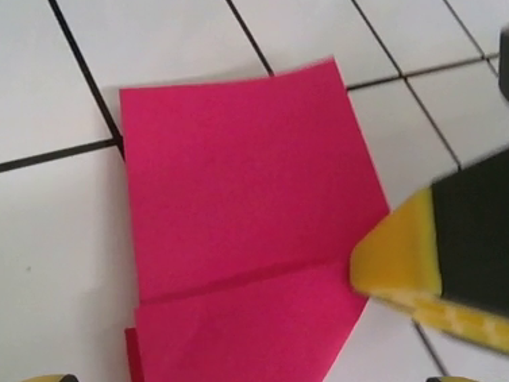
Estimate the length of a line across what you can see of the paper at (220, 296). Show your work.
True size ≈ 8.3 cm
Edge pixels: (140, 298), (354, 293)
Size in the image = √((354 − 140)² + (298 − 293)²) = 214 px
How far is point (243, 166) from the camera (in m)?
0.246
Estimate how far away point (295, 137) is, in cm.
26.3
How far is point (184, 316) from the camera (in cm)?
19.3
